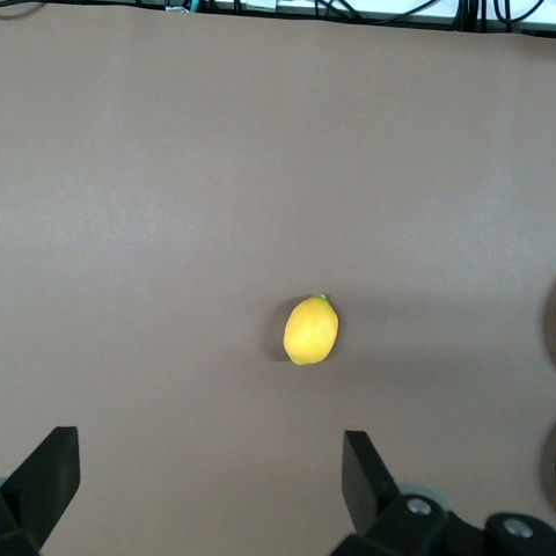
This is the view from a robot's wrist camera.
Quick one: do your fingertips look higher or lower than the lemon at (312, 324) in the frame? Lower
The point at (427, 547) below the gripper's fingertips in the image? Yes
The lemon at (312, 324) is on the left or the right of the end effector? Right
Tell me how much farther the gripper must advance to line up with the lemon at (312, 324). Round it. 38 cm
